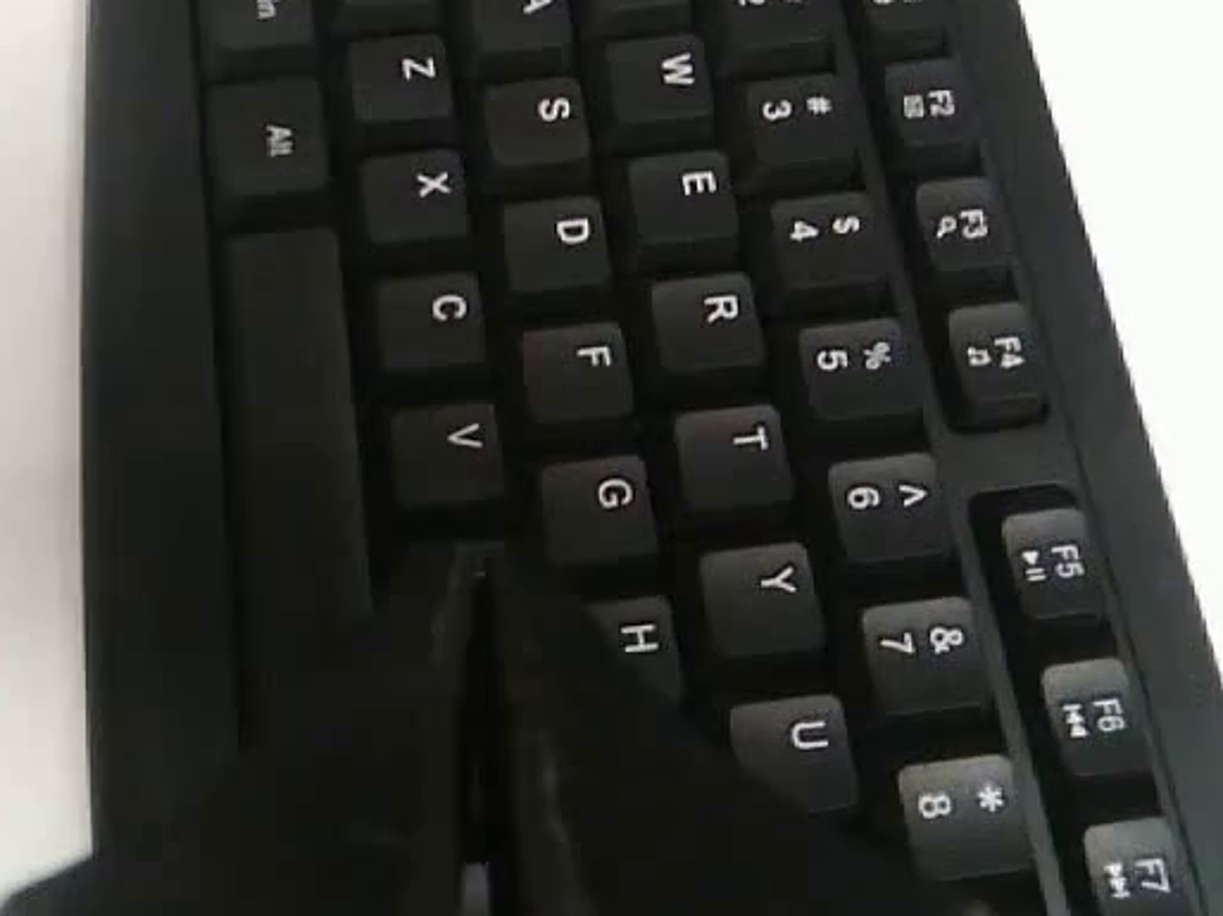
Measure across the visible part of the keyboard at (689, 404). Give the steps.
Real size ≈ 14.7 cm
Edges: (84, 404), (1133, 404)
Size in the image = 1133 - 84 = 1049 px
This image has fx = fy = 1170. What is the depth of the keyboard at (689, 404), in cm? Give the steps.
Distance from the camera = focal length * real size / size in the image = 1170 * 14.7 / 1049 = 16.4 cm
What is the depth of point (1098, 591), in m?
0.153
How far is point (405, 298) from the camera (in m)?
0.165
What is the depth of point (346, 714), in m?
0.080
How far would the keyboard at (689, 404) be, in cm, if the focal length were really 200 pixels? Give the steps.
Distance from the camera = focal length * real size / size in the image = 200 * 14.7 / 1049 = 2.8 cm
